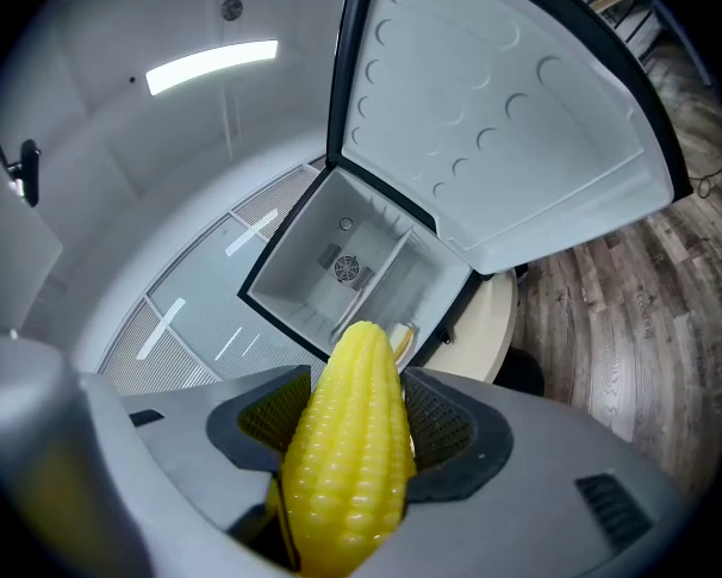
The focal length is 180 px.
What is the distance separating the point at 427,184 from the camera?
0.914 ft

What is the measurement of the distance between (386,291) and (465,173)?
0.426 metres

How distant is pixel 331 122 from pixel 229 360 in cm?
152.5

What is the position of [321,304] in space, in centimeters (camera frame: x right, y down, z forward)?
(-13.4, 5.3, 59.6)

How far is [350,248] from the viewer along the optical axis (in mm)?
587

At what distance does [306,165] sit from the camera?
1.924 m

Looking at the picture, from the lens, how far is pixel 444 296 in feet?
1.444

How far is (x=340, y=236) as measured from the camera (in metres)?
0.583

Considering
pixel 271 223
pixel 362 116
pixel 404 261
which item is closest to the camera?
pixel 362 116

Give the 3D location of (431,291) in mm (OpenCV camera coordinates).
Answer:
(214, 8, 524)

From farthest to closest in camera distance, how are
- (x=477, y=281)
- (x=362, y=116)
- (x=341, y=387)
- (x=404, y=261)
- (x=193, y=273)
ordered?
(x=193, y=273) → (x=404, y=261) → (x=477, y=281) → (x=362, y=116) → (x=341, y=387)

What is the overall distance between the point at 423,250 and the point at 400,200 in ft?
0.671

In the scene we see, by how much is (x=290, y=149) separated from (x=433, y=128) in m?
2.649

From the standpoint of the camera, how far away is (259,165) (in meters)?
1.729

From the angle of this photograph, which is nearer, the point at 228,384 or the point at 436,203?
the point at 228,384

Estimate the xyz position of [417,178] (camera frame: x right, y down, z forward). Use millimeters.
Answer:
(101, -195, 279)

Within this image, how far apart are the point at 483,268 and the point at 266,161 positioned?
2.556m

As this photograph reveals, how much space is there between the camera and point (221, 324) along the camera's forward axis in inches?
46.24

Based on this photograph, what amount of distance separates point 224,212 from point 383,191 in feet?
6.003

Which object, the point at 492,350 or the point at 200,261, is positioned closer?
the point at 492,350

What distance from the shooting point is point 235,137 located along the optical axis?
5.155 feet

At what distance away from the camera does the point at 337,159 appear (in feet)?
1.057

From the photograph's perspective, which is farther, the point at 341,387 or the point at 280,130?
the point at 280,130
